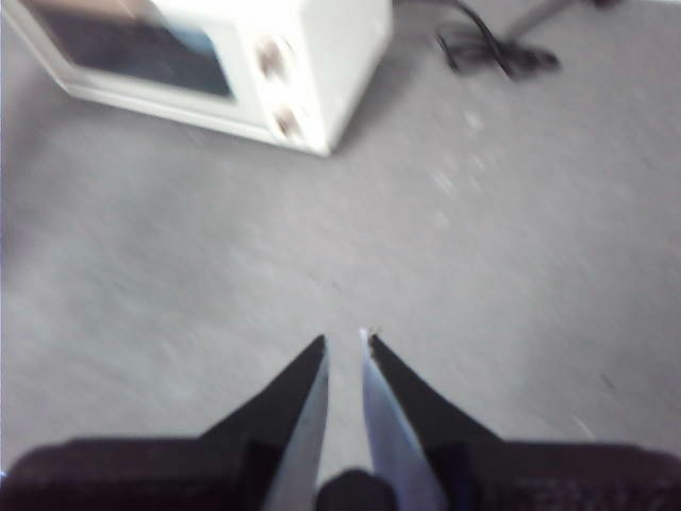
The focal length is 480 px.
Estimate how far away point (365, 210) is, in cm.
50.6
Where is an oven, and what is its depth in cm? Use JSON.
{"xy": [229, 59], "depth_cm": 44.2}
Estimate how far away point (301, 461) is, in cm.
9.2
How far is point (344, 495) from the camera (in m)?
0.09
